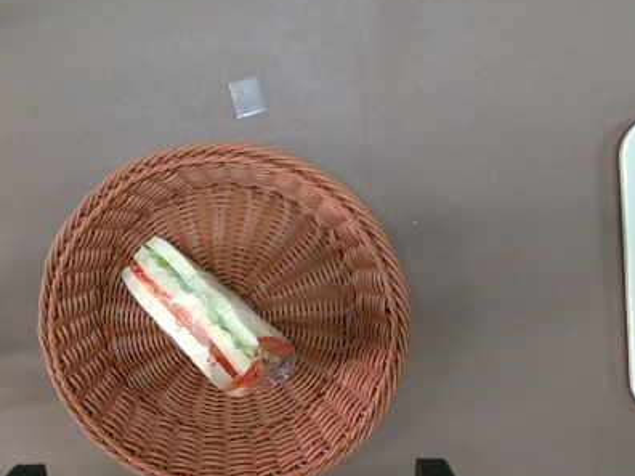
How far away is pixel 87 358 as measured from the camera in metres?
0.52

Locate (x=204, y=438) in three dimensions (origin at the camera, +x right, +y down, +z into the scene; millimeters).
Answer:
(-101, 178, 545)

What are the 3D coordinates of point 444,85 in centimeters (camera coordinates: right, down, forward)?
(10.5, -12.6, 52.4)

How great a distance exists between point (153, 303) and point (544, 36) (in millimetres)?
383

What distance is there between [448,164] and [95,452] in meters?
0.41

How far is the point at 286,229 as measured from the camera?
524 mm

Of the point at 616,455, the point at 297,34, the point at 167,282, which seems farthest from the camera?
the point at 616,455

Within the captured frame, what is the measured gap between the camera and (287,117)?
1.716 ft

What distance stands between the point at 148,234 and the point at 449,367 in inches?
11.42

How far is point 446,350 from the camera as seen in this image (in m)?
0.56

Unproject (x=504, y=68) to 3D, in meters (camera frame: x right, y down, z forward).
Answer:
(0.153, -0.140, 0.524)

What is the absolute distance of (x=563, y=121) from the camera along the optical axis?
532 millimetres

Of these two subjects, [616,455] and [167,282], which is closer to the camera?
[167,282]

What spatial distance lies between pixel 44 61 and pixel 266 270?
257mm

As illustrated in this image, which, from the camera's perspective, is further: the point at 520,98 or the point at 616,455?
the point at 616,455

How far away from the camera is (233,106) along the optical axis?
1.706 feet

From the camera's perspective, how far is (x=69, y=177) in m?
0.52

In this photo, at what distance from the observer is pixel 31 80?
509mm

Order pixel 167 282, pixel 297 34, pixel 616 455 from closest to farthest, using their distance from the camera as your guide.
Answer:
pixel 167 282, pixel 297 34, pixel 616 455

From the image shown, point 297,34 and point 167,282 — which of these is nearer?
point 167,282

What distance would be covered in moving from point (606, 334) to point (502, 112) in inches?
8.52

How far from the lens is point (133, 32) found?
50.7 cm

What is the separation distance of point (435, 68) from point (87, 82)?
0.953ft
